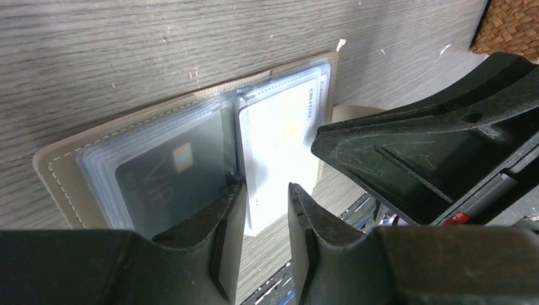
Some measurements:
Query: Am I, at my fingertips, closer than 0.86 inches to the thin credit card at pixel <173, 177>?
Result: No.
